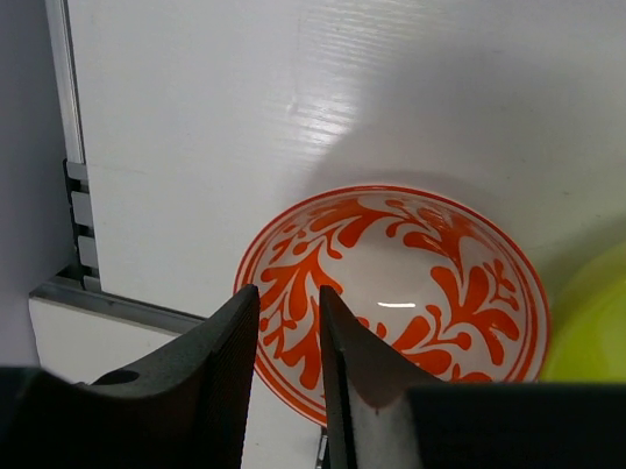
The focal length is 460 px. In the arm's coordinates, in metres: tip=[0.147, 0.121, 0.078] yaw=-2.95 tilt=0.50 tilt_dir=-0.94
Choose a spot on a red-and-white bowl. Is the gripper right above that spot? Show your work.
Red-and-white bowl: at (395, 290)
Spot straight below the gripper: (319, 235)
Error right in the picture ≈ 0.033 m
Error up in the picture ≈ -0.030 m
Picture right, in the arm's axes = (cos(yaw), sin(yaw)) = (cos(-2.95), sin(-2.95)) = (-0.982, -0.190)
Picture up, in the arm's axes = (-sin(yaw), cos(yaw)) = (0.190, -0.982)
Move = error right · picture right + error up · picture up = 0.033 · (-0.982, -0.190) + (-0.030) · (0.190, -0.982) = (-0.038, 0.023) m
New position = tip + move = (0.147, 0.121) + (-0.038, 0.023) = (0.109, 0.144) m
Distance to move = √((-0.038)² + 0.023²) = 0.044 m
Lined up (within 0.02 m)? 0.044 ≥ 0.02, so no
